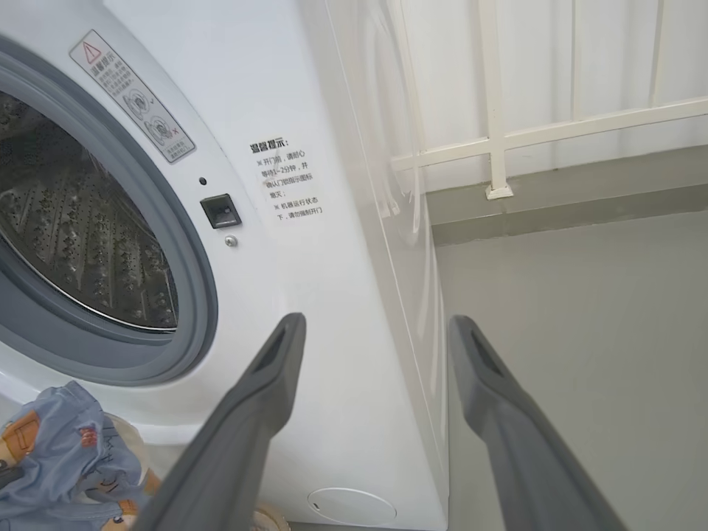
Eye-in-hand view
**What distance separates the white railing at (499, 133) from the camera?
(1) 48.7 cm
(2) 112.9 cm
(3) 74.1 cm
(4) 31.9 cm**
(3) 74.1 cm

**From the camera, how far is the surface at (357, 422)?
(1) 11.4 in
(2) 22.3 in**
(1) 11.4 in

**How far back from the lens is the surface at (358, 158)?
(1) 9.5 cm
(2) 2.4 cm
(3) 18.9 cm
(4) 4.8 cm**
(3) 18.9 cm

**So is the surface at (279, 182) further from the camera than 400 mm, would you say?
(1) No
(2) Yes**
(1) No

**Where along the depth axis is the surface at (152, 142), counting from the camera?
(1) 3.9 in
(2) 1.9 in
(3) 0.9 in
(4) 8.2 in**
(4) 8.2 in

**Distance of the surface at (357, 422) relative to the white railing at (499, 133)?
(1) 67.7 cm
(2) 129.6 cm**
(1) 67.7 cm

